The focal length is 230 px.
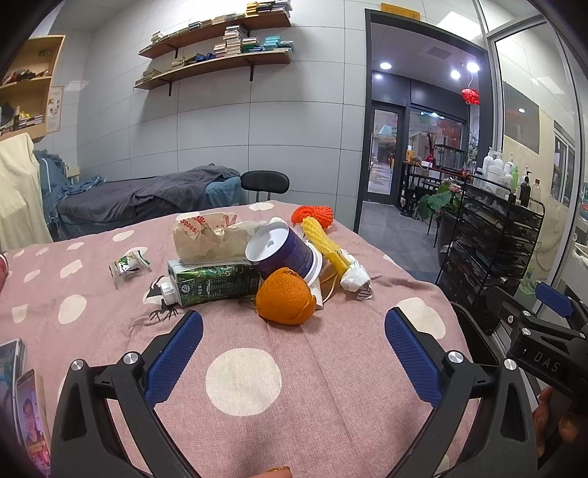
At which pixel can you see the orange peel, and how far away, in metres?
(286, 302), 0.214 metres

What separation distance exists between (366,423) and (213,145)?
1636mm

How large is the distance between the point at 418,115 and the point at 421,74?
2.969 ft

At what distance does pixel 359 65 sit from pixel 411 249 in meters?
2.09

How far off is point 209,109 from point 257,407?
166.3 cm

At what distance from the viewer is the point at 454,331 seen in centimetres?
20.7

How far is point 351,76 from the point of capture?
1.06m

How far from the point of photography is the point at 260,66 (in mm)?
1104

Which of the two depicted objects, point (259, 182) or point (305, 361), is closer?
point (305, 361)

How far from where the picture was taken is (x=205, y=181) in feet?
3.22

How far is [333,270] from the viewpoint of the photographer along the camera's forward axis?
30.4cm

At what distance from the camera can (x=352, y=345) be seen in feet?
0.63

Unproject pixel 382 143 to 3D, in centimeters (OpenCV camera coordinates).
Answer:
(171.8, -203.6, 385.5)

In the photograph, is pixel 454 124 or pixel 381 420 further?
pixel 454 124

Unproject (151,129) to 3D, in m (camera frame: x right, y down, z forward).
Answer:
(-1.173, -0.953, 1.376)

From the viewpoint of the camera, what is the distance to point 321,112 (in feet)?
3.95

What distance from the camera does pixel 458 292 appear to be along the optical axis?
109.6 centimetres

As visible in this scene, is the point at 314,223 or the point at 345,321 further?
the point at 314,223
